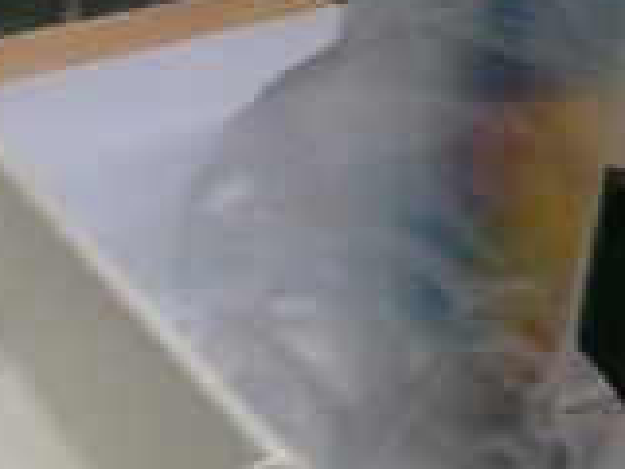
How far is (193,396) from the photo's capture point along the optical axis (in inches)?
8.58

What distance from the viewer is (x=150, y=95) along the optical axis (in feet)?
1.62

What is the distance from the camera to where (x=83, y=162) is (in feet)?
1.40

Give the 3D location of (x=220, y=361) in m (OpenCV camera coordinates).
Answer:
(-0.035, 0.046, 0.315)

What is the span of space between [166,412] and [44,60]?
36.8 centimetres

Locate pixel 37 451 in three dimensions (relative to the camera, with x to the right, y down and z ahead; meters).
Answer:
(-0.093, 0.073, 0.281)

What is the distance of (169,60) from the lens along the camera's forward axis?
535 millimetres

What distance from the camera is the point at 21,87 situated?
47.9 centimetres

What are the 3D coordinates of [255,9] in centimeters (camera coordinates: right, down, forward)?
(-4.4, -17.3, 64.5)

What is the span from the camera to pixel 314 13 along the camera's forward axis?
636 mm

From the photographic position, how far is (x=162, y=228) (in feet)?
1.28

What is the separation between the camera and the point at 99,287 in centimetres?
24.2

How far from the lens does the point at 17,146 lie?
428 millimetres
